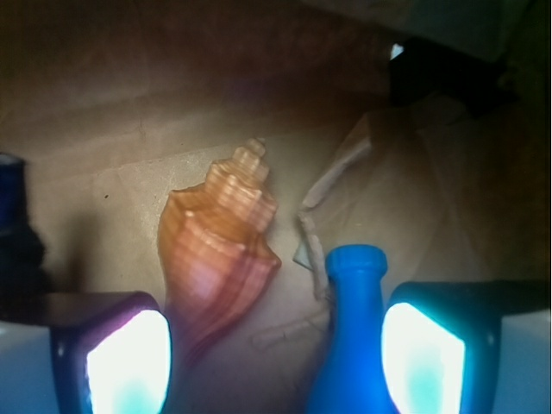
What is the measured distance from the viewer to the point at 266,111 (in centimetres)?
13.4

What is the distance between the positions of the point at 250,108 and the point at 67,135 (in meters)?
0.084

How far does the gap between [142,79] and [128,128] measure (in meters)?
0.023

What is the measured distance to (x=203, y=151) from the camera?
129mm

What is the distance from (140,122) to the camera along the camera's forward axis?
0.127 metres

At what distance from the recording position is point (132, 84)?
0.408 feet

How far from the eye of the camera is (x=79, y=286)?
11.2 cm

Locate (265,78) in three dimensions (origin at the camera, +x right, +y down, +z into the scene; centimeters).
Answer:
(0.1, -6.2, 13.2)

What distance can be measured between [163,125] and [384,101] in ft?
0.348

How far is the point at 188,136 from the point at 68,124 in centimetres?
5.4

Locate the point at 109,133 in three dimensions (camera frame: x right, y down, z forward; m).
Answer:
(-0.069, -0.035, 0.125)

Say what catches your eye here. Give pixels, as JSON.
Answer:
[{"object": "blue bottle", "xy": [353, 337]}, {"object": "shell", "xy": [220, 251]}]

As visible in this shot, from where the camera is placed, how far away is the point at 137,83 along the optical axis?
0.124 m

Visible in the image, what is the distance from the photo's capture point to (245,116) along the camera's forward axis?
13.3 cm

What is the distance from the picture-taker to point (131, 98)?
125 mm
